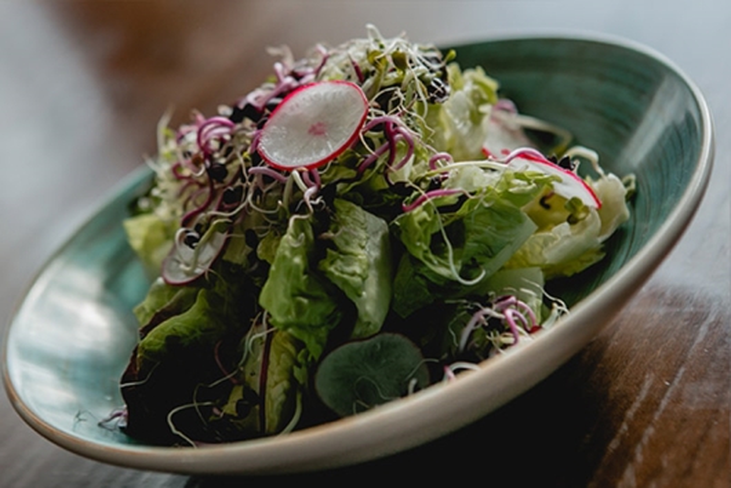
Please report the distance between the lens and the radish slice seen at 313,124. [cm]
36.4cm
Please report the distance between the lens and the lettuce leaf seen at 299,290. [cm]
33.1cm
Please report the distance between the lens and point 475,240. [cm]
34.2cm
Please report the distance between the lens and point 335,370. [cm]
33.2cm
Please report the distance between the lens and point 214,222. [cm]
37.9cm
Please report the distance between the lens and point 326,123. [cm]
36.3cm
Measure the lettuce leaf seen at 299,290 to point 214,222, straight line. [cm]
5.9cm
